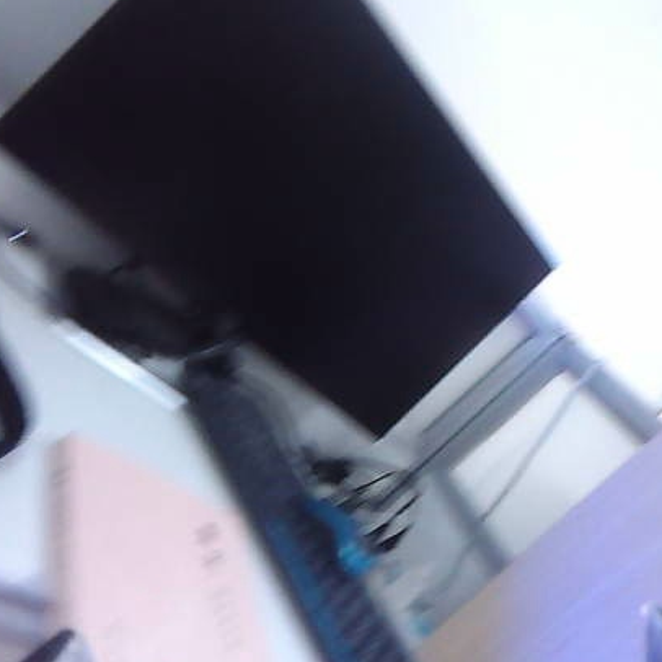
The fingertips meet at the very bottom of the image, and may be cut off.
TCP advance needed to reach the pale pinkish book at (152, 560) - 28.7 cm
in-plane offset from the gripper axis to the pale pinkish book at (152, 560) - left by 17.7 cm, down by 27.8 cm
